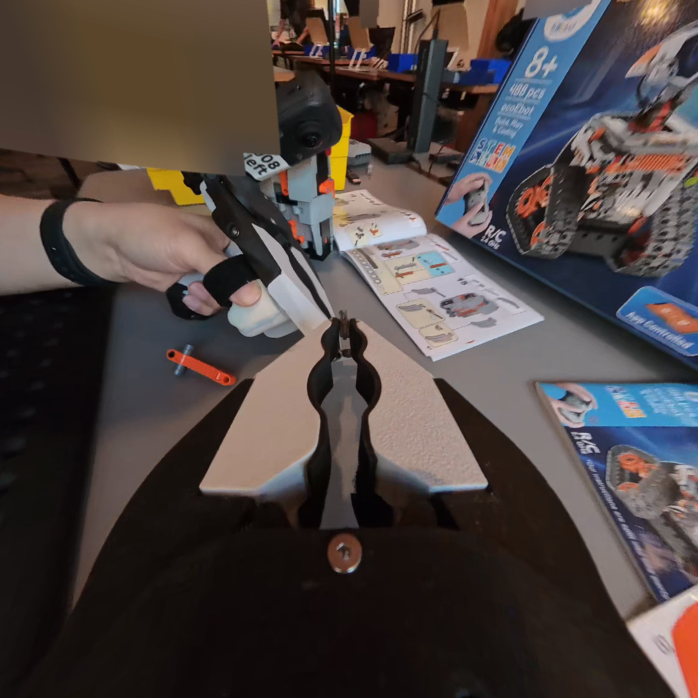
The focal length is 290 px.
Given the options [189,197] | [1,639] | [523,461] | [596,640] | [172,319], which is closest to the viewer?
[596,640]

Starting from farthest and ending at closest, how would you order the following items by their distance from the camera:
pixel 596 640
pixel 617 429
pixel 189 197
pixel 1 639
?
pixel 189 197, pixel 617 429, pixel 1 639, pixel 596 640

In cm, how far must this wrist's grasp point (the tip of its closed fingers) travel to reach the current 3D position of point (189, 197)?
42.7

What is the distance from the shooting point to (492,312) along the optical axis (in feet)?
0.90

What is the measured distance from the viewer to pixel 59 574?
0.13m

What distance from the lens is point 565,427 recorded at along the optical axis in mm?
188

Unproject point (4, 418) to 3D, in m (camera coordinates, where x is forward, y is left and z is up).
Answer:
(0.170, 0.200, -0.041)

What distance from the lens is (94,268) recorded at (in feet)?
0.70

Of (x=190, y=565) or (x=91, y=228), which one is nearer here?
(x=190, y=565)

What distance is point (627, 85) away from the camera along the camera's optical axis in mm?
223

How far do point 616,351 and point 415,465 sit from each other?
0.878 ft

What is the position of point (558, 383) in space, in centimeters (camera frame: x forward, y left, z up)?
(21.2, -15.2, -2.5)

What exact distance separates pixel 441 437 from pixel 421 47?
2.593 feet

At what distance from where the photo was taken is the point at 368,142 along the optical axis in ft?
2.19

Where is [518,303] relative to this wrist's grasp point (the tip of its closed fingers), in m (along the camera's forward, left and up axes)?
(0.129, -0.165, 0.030)

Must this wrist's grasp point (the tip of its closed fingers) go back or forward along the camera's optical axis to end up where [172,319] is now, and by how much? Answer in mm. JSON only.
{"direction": "forward", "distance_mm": 110}

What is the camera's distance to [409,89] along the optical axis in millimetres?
2350

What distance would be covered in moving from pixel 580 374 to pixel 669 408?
0.168 feet

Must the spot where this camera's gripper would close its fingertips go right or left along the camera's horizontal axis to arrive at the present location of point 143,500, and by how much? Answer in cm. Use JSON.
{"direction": "left", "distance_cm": 4.2}

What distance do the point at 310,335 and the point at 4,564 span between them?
16.2 centimetres

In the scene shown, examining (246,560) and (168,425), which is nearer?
(246,560)

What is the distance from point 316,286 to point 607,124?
0.27m

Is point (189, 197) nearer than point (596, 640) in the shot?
No

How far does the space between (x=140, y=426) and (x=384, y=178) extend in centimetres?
54.8

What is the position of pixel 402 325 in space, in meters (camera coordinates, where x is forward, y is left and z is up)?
(0.259, -0.047, 0.020)

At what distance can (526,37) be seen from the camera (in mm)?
280

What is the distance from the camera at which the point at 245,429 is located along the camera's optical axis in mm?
78
